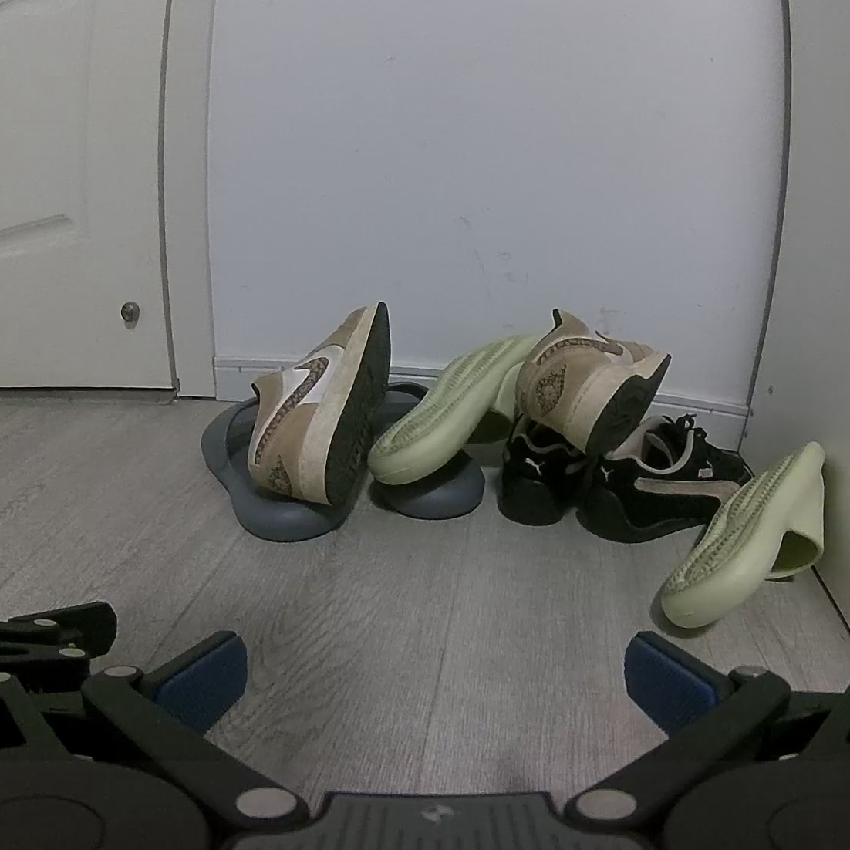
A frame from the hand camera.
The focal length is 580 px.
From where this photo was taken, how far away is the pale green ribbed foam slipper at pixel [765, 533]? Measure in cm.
35 centimetres

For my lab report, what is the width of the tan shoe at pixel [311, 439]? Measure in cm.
11 centimetres

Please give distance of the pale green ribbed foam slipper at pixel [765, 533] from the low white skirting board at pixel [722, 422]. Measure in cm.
37 centimetres

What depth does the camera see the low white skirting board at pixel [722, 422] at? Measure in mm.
677 millimetres

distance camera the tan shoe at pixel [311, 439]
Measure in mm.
441 millimetres

